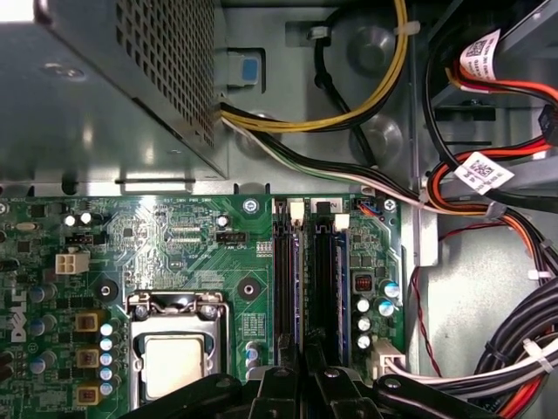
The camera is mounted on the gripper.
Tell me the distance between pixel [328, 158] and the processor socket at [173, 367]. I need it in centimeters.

Approximately 13 cm.

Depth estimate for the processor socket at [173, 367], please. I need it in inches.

7 in, roughly.

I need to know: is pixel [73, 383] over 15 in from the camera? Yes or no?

no

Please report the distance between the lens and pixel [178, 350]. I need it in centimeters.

The camera is 17 cm from pixel [178, 350].

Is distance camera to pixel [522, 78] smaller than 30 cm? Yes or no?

yes

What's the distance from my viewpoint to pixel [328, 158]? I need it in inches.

Somewhere near 7 in.

